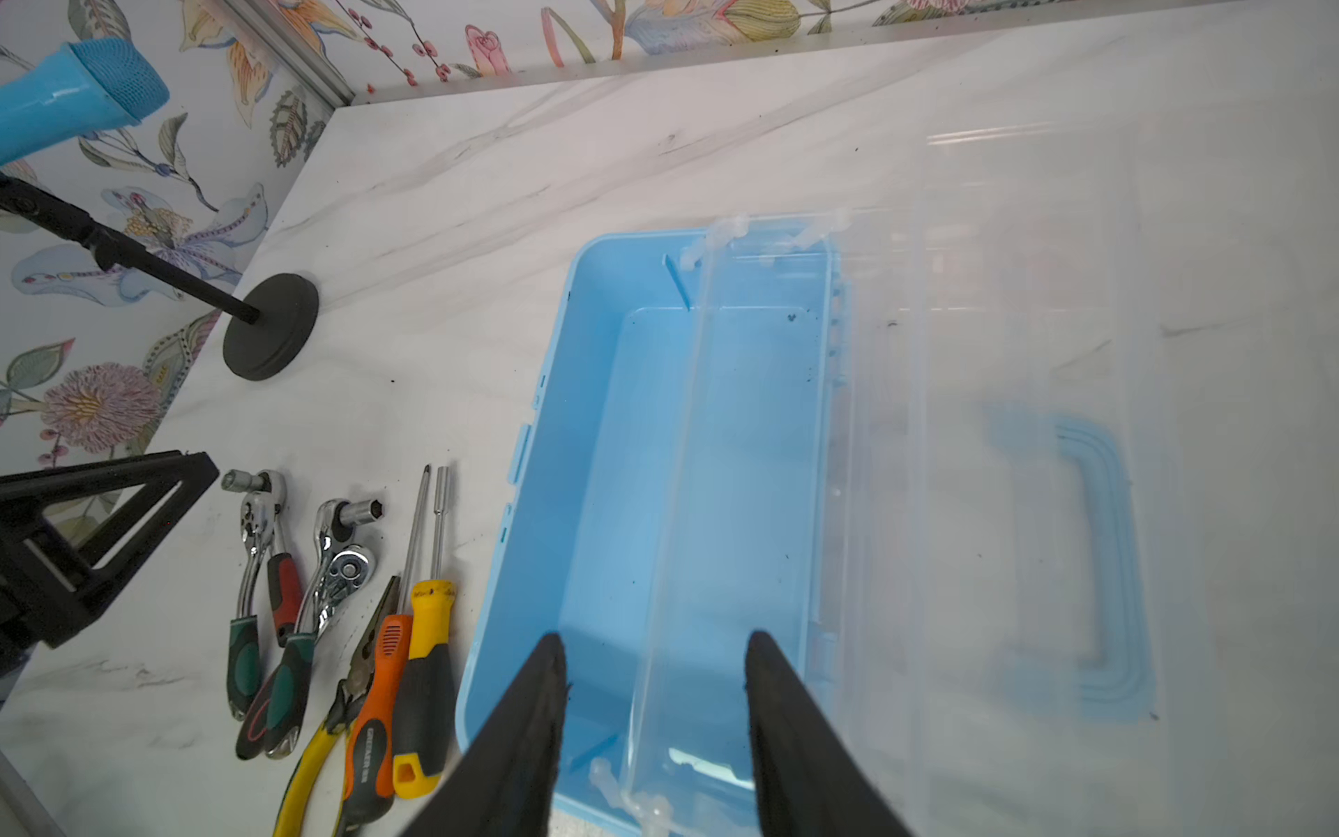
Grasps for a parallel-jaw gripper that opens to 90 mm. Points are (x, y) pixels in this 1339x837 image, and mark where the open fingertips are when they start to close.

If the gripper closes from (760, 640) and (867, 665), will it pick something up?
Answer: No

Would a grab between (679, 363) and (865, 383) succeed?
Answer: Yes

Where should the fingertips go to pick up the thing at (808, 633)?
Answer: [[793, 442], [856, 442]]

